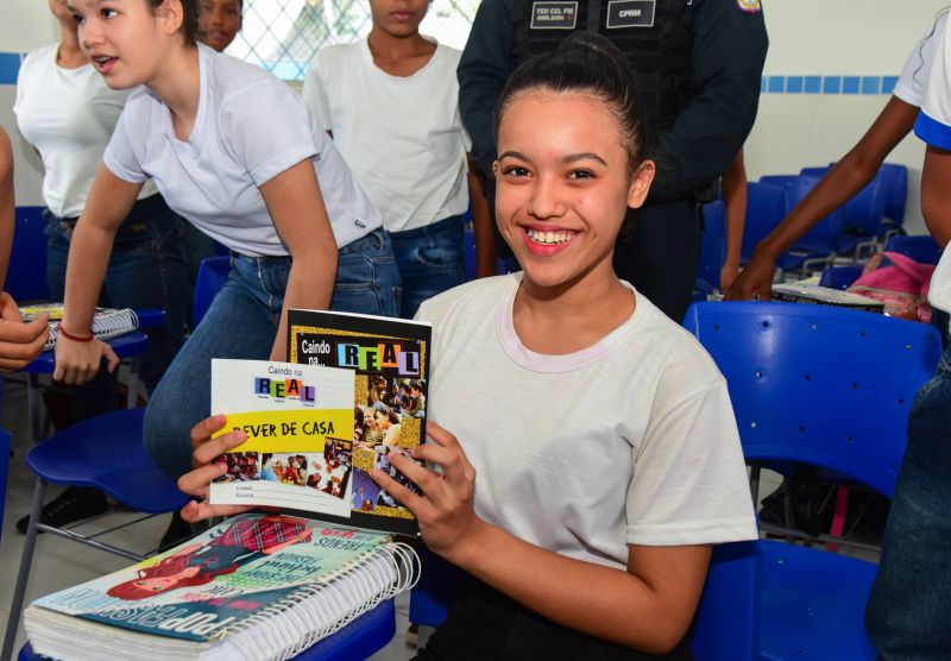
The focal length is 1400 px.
Of the spiral notebook at pixel x=100, y=321 and the colorful book cover at pixel x=228, y=579, which one is farther from the camera? Answer in a sentence. Answer: The spiral notebook is the more distant one.
depth of the white t-shirt at pixel x=589, y=430
Tell me briefly. Answer: Maybe 1.26 metres.
Can you tell how far the booklet with yellow label at pixel x=285, y=435 is from the camera? Answer in a sentence. Answer: The depth is 1.17 metres.
Give me the range from the camera to the booklet with photo of children at pixel x=373, y=397. Tell me briefly. Answer: 1.16 metres, roughly.
Which is the closer of the two, the spot at pixel x=526, y=300 or the spot at pixel x=254, y=294? Tell me briefly. Answer: Should be the spot at pixel x=526, y=300.
When you look at this photo, can you tell me which of the two, the spot at pixel x=559, y=465 or the spot at pixel x=870, y=379, is positioned farther away from the camera that took it? Tell me briefly. Answer: The spot at pixel x=870, y=379.
The colorful book cover at pixel x=228, y=579 and the booklet with yellow label at pixel x=285, y=435: distance? Tell me briefly. Answer: About 0.13 metres, straight-line.
